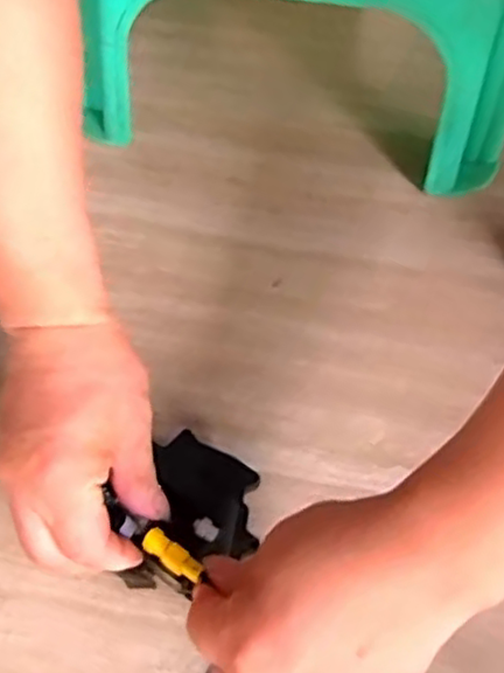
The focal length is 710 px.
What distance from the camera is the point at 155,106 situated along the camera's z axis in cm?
61.3

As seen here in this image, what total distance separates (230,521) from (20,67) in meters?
0.263

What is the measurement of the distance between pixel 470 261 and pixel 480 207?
0.074 meters

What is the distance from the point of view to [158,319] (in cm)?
51.0

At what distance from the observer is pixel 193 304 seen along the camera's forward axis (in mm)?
518

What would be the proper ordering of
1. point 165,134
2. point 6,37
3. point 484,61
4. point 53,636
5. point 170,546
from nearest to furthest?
point 6,37
point 170,546
point 53,636
point 484,61
point 165,134

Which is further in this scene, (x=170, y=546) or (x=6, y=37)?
(x=170, y=546)

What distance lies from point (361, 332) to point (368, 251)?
70 millimetres

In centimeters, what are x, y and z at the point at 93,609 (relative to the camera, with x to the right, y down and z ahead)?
(-9.2, 15.7, 42.3)

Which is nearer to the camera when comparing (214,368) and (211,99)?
(214,368)

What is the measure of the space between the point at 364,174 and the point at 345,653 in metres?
0.394

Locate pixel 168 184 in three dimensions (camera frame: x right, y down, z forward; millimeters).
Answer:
(-68, -124, 569)

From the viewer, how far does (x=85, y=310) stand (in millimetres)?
327

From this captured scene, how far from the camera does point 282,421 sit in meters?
0.480

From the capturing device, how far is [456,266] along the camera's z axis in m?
0.535

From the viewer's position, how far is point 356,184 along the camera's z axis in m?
0.578

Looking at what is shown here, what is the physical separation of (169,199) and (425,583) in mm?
369

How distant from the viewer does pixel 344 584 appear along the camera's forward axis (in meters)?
0.281

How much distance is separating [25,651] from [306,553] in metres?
0.211

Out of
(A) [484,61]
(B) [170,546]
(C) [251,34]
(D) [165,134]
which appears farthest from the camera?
(C) [251,34]

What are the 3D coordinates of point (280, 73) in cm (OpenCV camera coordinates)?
(2.7, -24.7, 65.5)

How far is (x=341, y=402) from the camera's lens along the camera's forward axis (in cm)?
48.6

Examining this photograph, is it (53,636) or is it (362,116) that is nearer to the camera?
(53,636)
